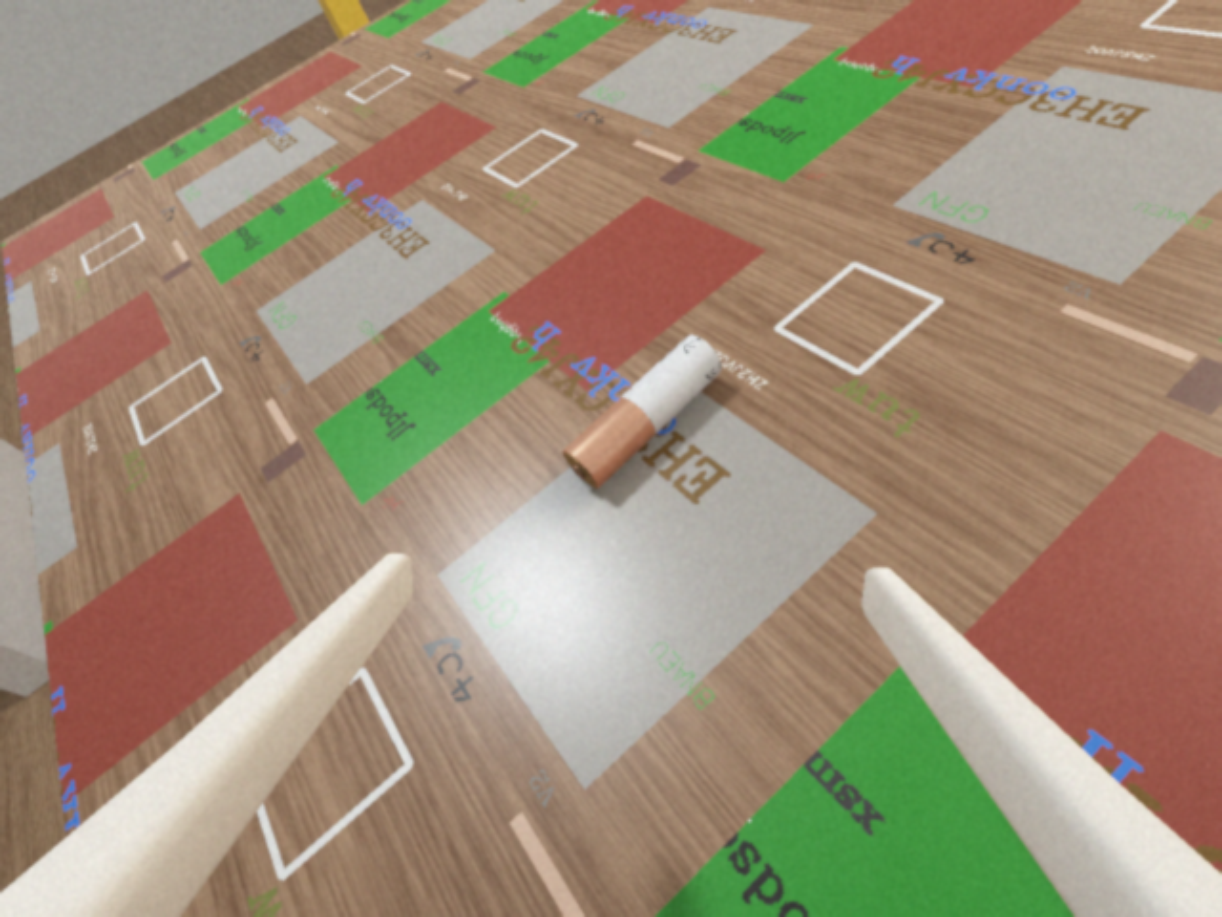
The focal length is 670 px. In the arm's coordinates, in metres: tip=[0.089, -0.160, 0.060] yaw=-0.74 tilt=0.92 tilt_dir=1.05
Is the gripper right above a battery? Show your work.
Battery: at (642, 411)
Going straight down, the gripper lands at: (694, 687)
Offset right in the picture ~ -0.012 m
Offset up in the picture ~ 0.090 m
Picture right, in the arm's axes = (cos(yaw), sin(yaw)) = (cos(-0.74), sin(-0.74)) = (0.738, -0.674)
Picture up, in the arm's axes = (-sin(yaw), cos(yaw)) = (0.674, 0.738)
Move = offset right * picture right + offset up * picture up = -0.012 * (0.738, -0.674) + 0.090 * (0.674, 0.738) = (0.052, 0.075) m
New position = tip + move = (0.089, -0.160) + (0.052, 0.075) = (0.141, -0.085) m
Length of the move = sqrt(0.052**2 + 0.075**2) = 0.091 m
Lined up (within 0.02 m)? 0.091 >= 0.02, so no
